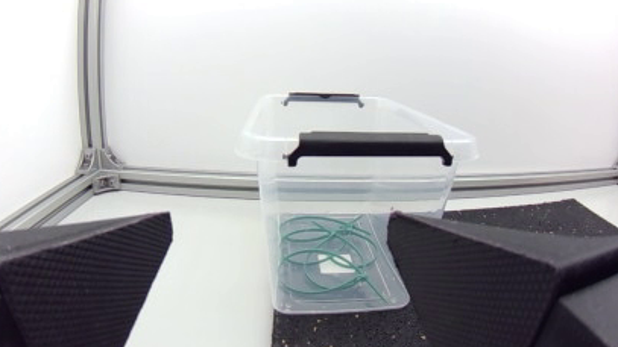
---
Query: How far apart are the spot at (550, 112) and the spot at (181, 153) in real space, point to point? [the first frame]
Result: Approximately 803 millimeters.
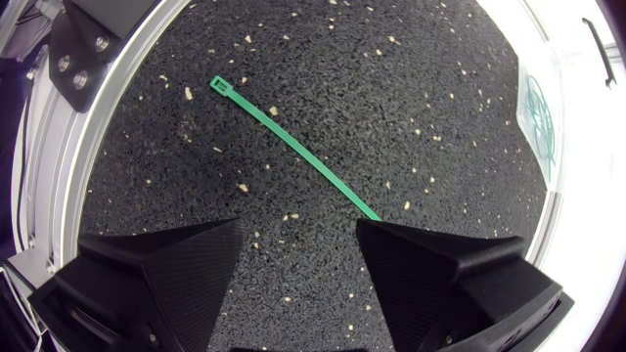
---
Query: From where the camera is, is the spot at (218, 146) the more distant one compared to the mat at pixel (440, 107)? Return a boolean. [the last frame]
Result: False
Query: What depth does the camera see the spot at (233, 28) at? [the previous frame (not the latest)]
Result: Approximately 555 millimeters.
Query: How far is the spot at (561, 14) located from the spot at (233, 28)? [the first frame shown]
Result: Approximately 727 millimeters.
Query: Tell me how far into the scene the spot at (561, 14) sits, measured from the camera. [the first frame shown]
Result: Approximately 568 millimeters.
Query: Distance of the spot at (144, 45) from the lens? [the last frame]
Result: Approximately 118 millimeters.
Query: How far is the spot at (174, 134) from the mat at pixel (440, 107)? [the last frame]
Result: Approximately 211 millimeters.
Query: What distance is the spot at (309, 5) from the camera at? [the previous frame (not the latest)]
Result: Approximately 550 millimeters.
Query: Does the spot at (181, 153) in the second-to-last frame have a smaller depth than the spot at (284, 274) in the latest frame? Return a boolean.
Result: False
